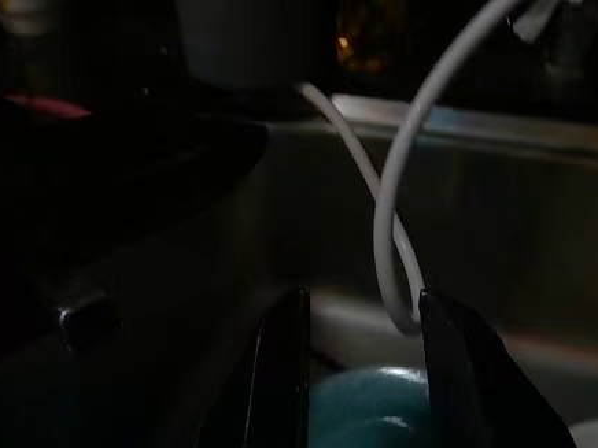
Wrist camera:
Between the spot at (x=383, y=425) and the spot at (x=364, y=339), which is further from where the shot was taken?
The spot at (x=364, y=339)
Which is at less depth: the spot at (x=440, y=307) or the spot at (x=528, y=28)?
The spot at (x=440, y=307)
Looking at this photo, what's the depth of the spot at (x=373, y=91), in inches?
16.7 inches
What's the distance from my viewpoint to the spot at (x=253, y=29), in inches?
15.3 inches
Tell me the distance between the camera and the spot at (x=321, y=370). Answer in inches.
18.4 inches
